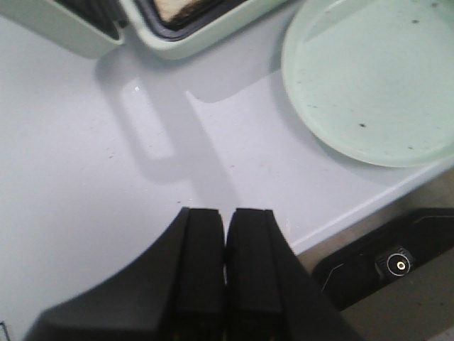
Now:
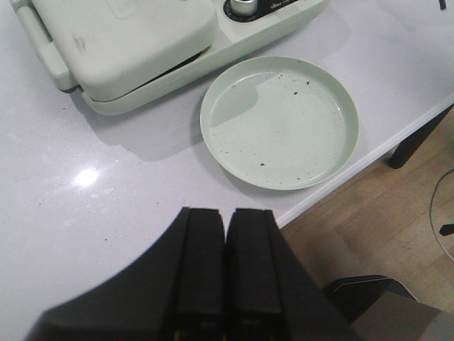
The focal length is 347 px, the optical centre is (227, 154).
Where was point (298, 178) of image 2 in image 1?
[410, 147]
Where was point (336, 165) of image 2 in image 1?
out of view
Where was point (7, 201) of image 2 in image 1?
[74, 155]
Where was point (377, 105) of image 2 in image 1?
out of view
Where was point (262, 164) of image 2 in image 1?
[361, 125]
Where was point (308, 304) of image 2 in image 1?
on the gripper
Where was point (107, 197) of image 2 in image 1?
[175, 156]
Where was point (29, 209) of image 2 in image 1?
[96, 165]
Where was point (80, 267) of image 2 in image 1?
[151, 231]
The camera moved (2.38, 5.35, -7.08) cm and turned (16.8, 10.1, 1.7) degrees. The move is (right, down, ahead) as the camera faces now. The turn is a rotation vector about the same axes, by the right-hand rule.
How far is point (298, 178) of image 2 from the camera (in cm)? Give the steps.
Match in image 1: (410, 147)
Lens distortion: small
With the camera's turn undone = (410, 147) rotated by (-16.8, -10.1, -1.7) degrees = (343, 244)
Parallax in y = 244 - 178 = 66 px
Pixels from centre = 244 - 154 = 90 px
Depth = (focal length × move down - pixels from centre × move ahead) / parallax = (347 × 5.35 - 90 × (-7.08)) / 66 = (1856.45 - (-637.2)) / 66 = 2493.65 / 66 = 37.8 cm
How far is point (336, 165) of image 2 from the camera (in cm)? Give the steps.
Match in image 1: out of view, so can't triangulate
Depth by eye ≈ 38.8 cm
